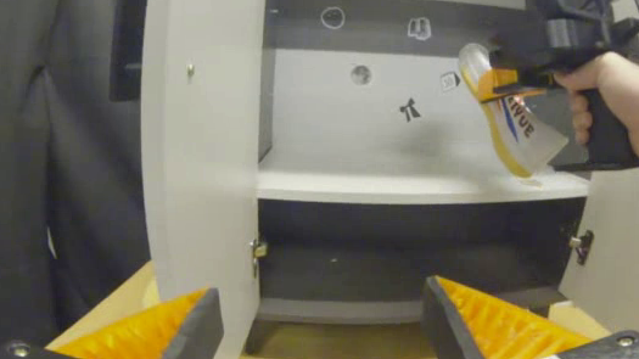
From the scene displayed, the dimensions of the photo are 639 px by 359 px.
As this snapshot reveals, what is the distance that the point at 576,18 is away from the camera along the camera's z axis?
0.238 m

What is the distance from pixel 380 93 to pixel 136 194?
649 mm

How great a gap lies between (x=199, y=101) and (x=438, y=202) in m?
0.321

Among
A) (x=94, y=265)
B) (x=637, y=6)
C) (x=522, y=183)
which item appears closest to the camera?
(x=637, y=6)

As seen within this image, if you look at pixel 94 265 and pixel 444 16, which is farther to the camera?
pixel 94 265

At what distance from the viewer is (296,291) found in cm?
56.0

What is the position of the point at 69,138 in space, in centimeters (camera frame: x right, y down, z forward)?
(-64.6, -8.6, 85.7)

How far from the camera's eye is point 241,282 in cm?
41.4

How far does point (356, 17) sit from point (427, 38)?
0.137 m

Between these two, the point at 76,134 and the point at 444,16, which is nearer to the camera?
the point at 444,16

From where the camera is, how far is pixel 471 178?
1.721ft

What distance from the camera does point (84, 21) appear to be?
2.555 feet

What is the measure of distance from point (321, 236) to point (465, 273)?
0.929 ft

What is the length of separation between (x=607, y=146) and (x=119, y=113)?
940 mm

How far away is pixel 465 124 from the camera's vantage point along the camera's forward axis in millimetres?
679

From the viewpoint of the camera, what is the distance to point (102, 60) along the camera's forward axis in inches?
31.81

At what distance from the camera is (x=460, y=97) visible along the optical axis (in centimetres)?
66.2

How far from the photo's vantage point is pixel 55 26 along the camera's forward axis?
780mm

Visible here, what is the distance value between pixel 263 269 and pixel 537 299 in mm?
431

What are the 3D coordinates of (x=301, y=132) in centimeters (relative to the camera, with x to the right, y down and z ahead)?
(-3.3, -9.6, 69.3)

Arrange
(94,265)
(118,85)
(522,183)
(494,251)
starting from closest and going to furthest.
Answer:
(118,85)
(522,183)
(494,251)
(94,265)

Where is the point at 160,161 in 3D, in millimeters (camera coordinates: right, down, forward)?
(-87, -8, 201)
